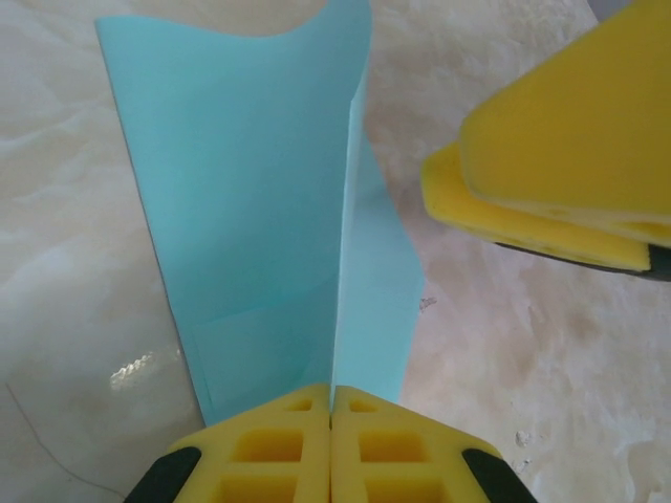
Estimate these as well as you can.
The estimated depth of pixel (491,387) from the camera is 166 mm.
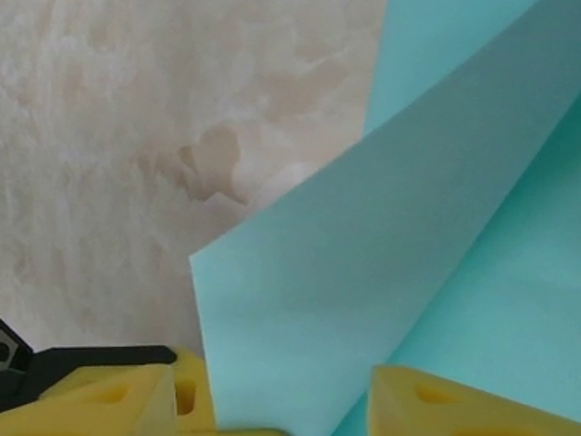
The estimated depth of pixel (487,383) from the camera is 136 mm.
